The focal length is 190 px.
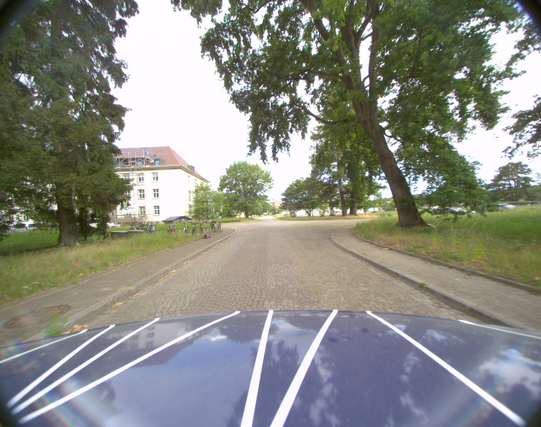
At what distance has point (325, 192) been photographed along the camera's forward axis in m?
42.9

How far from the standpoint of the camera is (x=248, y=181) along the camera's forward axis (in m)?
60.9

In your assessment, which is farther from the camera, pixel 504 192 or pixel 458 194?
pixel 504 192

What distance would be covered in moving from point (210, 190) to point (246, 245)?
106 ft

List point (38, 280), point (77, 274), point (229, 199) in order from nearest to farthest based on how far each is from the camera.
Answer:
point (38, 280) < point (77, 274) < point (229, 199)

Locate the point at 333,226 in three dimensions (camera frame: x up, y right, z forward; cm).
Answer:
(-120, 676, 2077)

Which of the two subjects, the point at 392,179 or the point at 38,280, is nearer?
the point at 38,280

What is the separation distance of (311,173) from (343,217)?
1021 cm

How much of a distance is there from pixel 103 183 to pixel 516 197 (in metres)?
124

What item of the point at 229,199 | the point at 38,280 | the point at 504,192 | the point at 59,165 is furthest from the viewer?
the point at 504,192

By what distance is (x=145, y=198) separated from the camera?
39.2 metres

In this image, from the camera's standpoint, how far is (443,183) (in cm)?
873

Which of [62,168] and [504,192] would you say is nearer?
[62,168]

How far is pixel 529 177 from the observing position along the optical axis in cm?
7238

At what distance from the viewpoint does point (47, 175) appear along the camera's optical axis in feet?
21.1

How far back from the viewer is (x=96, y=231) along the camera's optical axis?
11.2 metres

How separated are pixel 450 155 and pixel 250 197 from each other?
45.4m

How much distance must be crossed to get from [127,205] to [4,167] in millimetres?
5465

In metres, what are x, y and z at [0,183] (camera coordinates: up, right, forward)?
(0.97, -8.21, 5.75)

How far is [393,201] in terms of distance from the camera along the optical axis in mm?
12178

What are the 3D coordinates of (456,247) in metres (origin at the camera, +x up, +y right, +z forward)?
(-0.98, 5.71, 5.86)

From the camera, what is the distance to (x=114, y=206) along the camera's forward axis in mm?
10720

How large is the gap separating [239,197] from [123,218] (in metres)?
26.2
